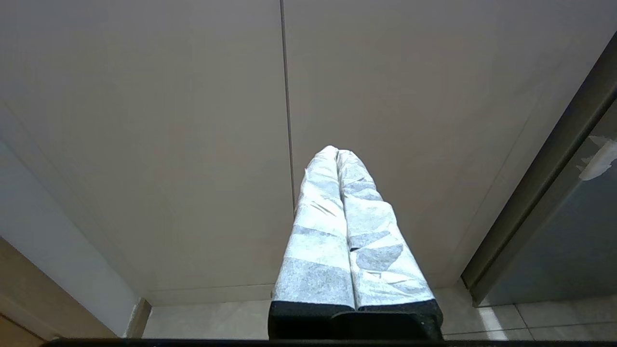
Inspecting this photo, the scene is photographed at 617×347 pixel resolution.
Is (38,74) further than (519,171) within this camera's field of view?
No

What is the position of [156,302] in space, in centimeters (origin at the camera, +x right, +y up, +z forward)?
(-57.5, -46.8, 117.5)

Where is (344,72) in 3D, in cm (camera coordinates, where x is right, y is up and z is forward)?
(6.9, 20.5, 60.5)

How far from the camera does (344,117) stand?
2.207 feet

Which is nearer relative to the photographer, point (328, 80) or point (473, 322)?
point (328, 80)

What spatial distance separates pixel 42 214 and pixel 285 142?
0.642 m

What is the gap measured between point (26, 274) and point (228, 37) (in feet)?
2.465

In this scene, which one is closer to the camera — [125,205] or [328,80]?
[328,80]

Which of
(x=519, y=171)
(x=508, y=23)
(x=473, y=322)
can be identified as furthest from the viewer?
(x=473, y=322)

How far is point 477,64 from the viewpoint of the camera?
60.3 cm

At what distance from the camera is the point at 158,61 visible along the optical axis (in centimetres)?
57.0

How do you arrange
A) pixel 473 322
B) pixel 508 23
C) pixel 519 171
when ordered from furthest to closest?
pixel 473 322 → pixel 519 171 → pixel 508 23

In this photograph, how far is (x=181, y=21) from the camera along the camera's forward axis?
52.7cm

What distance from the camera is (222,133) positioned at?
0.682 metres

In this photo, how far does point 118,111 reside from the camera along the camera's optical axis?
63.5 centimetres

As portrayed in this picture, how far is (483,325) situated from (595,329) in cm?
31.9

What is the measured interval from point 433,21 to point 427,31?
1.7 centimetres

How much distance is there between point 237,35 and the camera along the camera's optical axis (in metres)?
0.548

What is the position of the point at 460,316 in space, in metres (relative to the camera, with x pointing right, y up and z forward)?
(0.538, -0.493, 1.109)

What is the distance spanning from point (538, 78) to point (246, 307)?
43.42 inches

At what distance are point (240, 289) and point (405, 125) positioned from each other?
82.1 centimetres

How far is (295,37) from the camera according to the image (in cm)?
55.5

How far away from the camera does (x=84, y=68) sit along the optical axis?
1.878ft
